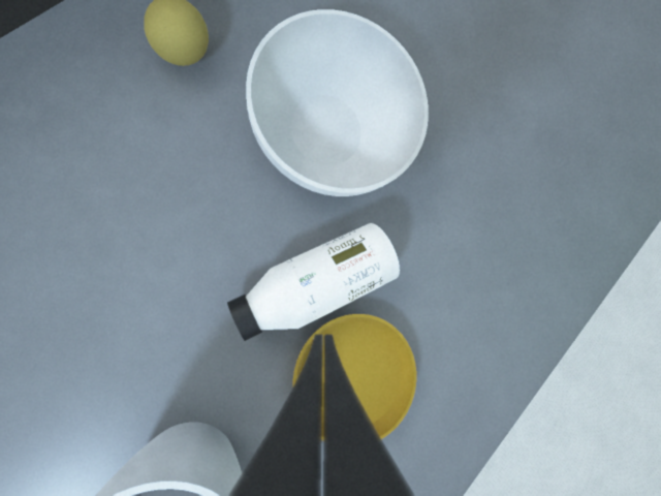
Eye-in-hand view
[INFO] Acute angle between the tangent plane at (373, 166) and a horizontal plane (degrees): 45°
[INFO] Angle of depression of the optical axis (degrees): 76°
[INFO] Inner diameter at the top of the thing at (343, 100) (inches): 5.0 inches
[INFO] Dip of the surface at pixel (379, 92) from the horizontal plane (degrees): 48°
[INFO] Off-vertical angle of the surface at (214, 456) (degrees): 6°
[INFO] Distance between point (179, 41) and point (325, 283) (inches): 7.6 inches
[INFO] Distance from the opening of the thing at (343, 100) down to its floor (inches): 2.0 inches
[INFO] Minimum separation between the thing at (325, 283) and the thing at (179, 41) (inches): 6.4 inches
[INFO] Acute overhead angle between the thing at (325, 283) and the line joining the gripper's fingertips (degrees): 25°
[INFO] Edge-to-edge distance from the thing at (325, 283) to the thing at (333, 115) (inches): 1.0 inches
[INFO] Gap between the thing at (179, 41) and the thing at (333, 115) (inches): 1.7 inches
